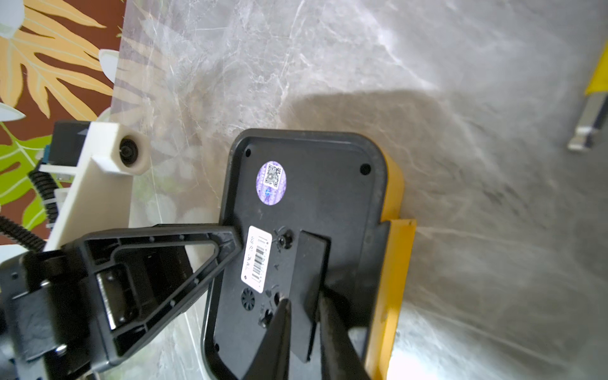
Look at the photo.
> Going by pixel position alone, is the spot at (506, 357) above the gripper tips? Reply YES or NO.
NO.
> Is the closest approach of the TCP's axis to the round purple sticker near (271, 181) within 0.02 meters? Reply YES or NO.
NO.
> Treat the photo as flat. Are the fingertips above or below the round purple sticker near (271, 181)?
Below.
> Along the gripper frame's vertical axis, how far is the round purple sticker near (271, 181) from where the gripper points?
Up by 3.7 centimeters.
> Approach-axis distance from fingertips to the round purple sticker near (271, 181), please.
5.0 centimeters.
